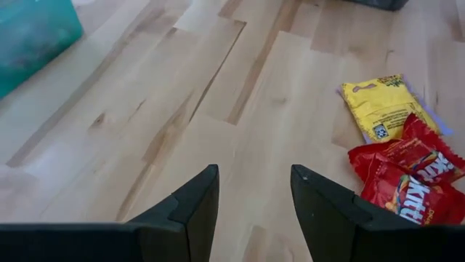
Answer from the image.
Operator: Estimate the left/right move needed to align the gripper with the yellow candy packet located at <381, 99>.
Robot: Right: 13.0 centimeters
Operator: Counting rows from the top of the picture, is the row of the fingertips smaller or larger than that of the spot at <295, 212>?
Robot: Smaller
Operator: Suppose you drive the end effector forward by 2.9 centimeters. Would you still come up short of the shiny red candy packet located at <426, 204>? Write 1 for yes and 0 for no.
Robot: 1
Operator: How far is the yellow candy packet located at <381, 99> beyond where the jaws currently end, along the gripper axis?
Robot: Approx. 12.4 centimeters
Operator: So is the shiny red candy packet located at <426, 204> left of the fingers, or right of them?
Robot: Right
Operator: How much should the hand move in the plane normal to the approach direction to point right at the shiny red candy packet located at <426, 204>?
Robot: Right: 12.8 centimeters; down: 5.0 centimeters
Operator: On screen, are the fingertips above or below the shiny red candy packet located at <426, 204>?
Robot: Above
